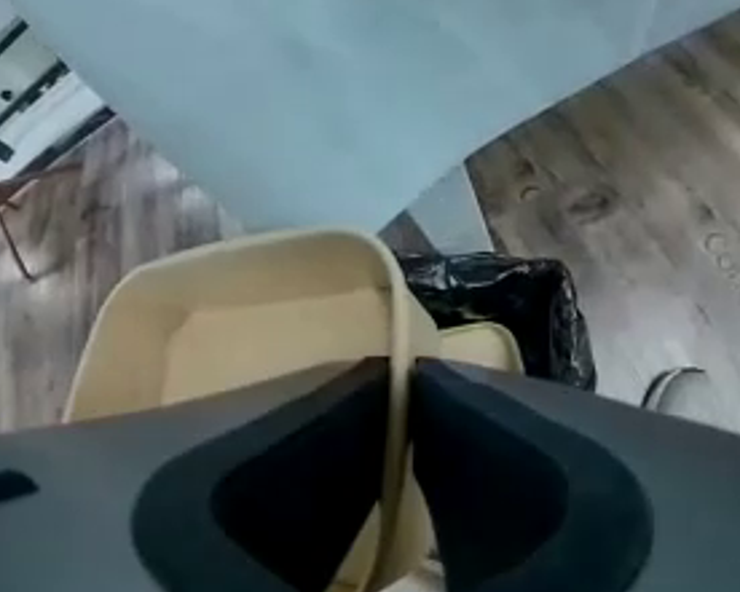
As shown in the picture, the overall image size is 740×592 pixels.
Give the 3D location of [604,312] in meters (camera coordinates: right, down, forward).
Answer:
(0.328, 0.038, 0.537)

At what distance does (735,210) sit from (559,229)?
0.286 metres

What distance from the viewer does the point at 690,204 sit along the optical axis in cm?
50.5

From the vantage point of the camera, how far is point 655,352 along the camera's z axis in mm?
502

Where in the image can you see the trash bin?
(518, 301)

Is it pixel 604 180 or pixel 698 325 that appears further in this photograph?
pixel 604 180

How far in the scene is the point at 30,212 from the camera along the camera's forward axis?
1187mm

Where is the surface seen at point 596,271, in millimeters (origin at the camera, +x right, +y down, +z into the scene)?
(328, -21, 549)

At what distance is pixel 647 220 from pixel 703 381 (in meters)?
0.245

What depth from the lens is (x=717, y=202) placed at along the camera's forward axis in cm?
48.8

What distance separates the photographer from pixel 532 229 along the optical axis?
23.49 inches

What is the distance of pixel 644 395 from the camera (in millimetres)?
499

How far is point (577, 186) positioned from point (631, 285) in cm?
17.6

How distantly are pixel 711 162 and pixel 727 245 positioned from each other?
0.142m

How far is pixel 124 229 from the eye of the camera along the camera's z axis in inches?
37.72

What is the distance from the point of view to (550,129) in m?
0.614
